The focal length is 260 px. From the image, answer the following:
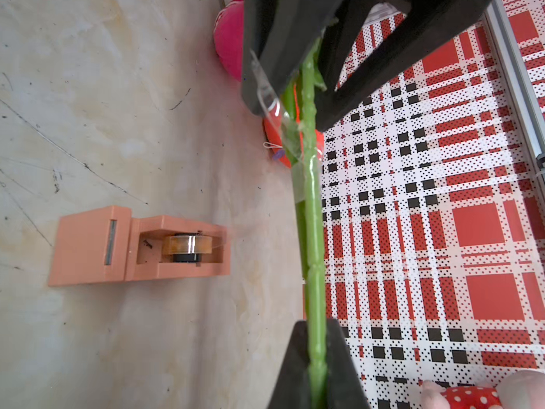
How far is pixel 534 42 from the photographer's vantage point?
42.6 centimetres

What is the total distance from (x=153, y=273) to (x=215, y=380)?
0.568 feet

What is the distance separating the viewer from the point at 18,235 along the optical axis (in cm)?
19.6

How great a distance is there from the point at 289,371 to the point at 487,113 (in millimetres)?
597

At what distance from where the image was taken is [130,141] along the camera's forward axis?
26.6 cm

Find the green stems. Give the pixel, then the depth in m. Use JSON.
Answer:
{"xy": [313, 247], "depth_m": 0.079}

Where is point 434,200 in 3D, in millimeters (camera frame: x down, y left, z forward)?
(-7, -320, 471)

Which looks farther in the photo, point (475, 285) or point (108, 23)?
point (475, 285)

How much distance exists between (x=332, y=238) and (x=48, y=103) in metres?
0.487

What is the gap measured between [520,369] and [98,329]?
1.767 ft

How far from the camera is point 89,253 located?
188 mm

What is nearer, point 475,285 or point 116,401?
point 116,401

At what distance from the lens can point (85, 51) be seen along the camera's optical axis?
0.794 ft

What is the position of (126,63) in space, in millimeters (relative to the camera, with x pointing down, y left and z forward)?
(-127, 137, 272)

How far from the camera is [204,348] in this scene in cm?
30.6

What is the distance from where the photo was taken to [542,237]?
14.24 inches

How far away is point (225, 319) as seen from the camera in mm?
340

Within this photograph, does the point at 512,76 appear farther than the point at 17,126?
Yes
